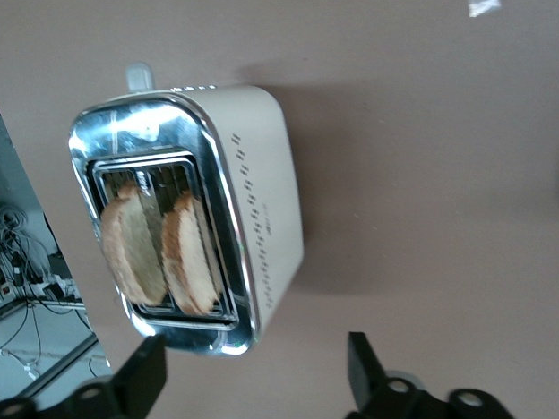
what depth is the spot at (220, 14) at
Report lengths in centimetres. 39.8 centimetres from the camera.
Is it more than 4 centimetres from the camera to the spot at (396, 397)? Yes.
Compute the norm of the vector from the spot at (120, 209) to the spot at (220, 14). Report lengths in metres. Straight line: 0.263 metres.
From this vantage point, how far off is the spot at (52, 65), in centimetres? Roughly 49.2 centimetres.
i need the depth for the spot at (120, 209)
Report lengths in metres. Roughly 0.271 metres.
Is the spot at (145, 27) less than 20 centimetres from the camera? No.
